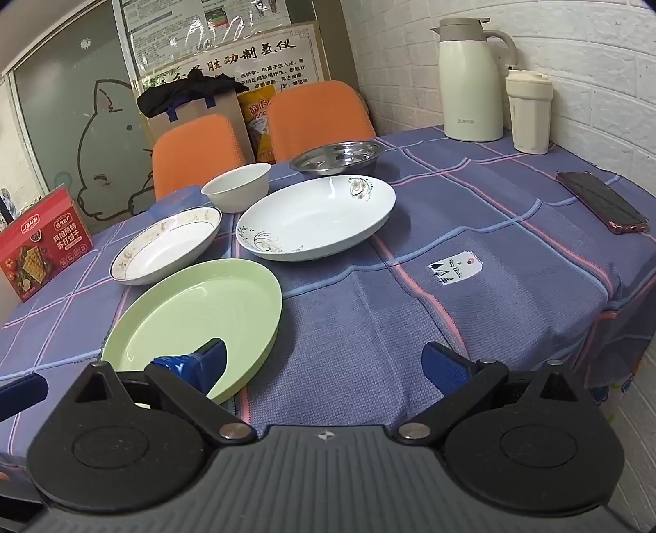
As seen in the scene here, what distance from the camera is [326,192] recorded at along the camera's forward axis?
0.387m

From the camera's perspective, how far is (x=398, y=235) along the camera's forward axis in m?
0.298

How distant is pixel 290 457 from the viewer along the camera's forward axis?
0.158 feet

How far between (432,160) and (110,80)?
5.263 feet

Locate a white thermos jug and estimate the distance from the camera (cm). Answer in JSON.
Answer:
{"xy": [472, 82], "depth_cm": 44.4}

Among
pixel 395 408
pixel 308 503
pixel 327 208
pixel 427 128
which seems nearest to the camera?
pixel 308 503

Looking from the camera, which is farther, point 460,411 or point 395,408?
point 395,408

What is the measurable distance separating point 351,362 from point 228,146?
0.930 meters

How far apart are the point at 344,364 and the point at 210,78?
1369mm

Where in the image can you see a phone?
(601, 203)

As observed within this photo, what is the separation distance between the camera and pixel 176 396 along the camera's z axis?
2.58 inches

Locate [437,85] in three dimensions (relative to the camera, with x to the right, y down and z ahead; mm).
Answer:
(314, -519, 726)

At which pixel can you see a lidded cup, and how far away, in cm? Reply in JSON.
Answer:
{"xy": [529, 110], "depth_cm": 37.4}

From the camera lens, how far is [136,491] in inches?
1.28

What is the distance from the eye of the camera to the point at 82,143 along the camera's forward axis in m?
1.163

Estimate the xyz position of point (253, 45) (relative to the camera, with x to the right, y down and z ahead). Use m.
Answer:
(-0.350, -1.039, 1.130)

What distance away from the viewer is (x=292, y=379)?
18.9 centimetres

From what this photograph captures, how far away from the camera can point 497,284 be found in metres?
0.212

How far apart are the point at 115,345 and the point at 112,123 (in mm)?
1555

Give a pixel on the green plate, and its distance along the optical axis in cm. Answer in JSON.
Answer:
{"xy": [197, 312], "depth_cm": 26.5}

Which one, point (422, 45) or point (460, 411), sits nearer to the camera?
point (460, 411)
